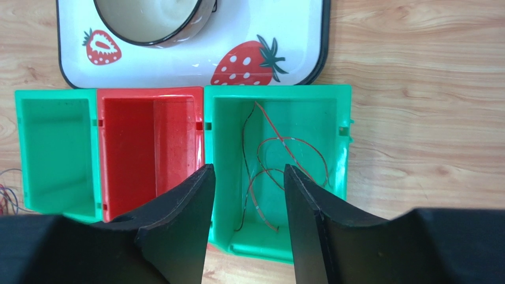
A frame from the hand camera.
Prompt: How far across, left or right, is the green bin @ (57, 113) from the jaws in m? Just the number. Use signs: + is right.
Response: -0.248

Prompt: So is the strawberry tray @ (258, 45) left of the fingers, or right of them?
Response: right

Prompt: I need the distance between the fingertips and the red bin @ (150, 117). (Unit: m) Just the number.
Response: 0.218

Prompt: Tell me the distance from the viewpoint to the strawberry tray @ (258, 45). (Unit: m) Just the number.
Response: 0.279

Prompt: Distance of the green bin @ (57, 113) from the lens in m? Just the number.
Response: 0.325

